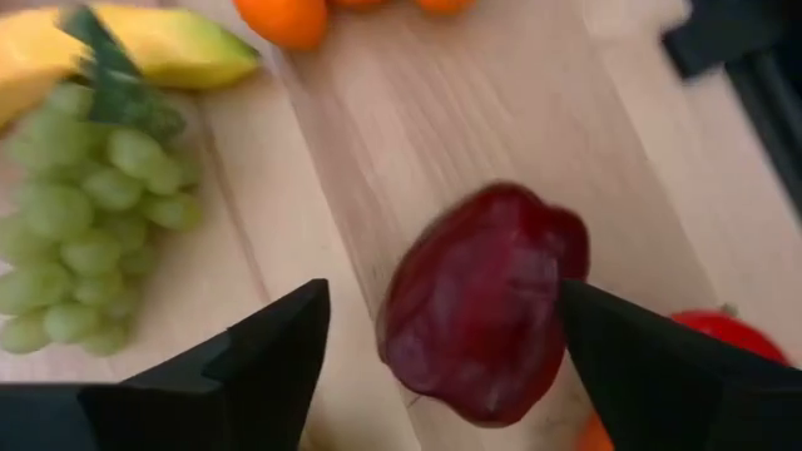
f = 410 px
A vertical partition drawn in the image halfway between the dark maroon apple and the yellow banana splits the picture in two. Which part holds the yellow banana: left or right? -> left
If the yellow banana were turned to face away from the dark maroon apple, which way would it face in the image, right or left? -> left
